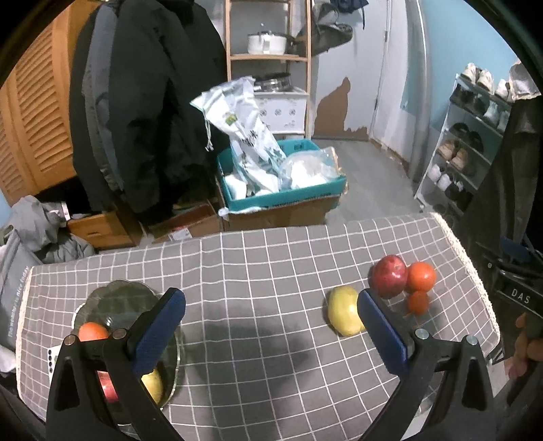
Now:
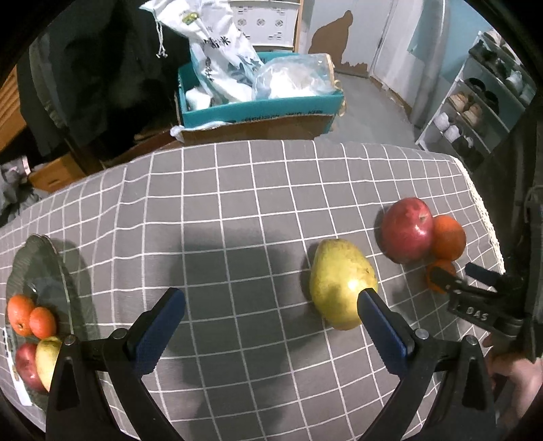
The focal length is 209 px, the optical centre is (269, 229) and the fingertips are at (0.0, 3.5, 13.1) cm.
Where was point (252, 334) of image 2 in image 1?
[295, 344]
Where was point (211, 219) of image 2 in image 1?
[267, 278]
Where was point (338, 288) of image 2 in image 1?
[345, 312]
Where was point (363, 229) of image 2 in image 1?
[360, 279]
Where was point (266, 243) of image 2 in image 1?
[301, 292]
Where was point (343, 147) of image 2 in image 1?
[345, 226]
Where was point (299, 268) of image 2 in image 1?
[321, 305]
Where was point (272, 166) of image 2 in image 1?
[301, 244]
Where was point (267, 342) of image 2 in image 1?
[304, 348]
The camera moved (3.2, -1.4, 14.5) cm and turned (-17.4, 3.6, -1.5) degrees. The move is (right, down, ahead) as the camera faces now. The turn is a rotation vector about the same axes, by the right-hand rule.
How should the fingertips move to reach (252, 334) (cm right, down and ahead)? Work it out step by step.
Same point in image 1: (295, 344)
Lens distortion: too large to triangulate
Estimated depth ≈ 17.2 cm
Right of the camera ≈ -1.6 cm
Down from the camera ≈ 9.6 cm
Offset = (right, down, depth) − fingertips = (-1.6, 9.6, 17.2) − (0.0, 3.5, 13.1) = (-1.6, 6.1, 4.1) cm
Between the fingers? no
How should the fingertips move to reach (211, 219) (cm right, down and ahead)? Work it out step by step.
Same point in image 1: (267, 278)
Lens distortion: small
With the camera's turn undone = (267, 278) rotated by (17.4, -3.6, 1.5) degrees = (254, 213)
Disparity in x = 254 − 211 = 43 px
Pixels from centre = 254 − 269 = -15 px
Depth = (focal length × move right − pixels from centre × move ahead) / disparity = (209 × 3.2 − (-15) × 14.5) / 43 = (668.8 − (-217.5)) / 43 = 886.3 / 43 = 20.6 cm
Right of the camera ≈ -5.9 cm
Down from the camera ≈ -1.0 cm
Offset = (right, down, depth) − fingertips = (-5.9, -1.0, 20.6) − (0.0, 3.5, 13.1) = (-5.9, -4.5, 7.5) cm
Between the fingers? no
